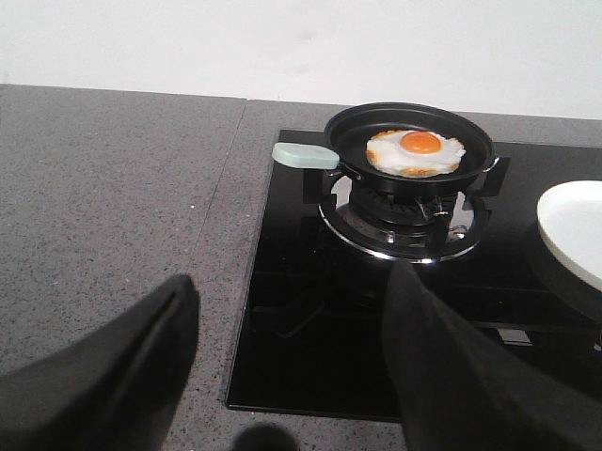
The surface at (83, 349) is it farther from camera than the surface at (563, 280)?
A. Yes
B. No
B. No

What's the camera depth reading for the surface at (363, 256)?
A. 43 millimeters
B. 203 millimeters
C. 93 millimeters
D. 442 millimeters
D. 442 millimeters

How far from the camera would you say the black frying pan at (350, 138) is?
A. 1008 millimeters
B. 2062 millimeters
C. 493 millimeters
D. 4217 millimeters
C. 493 millimeters

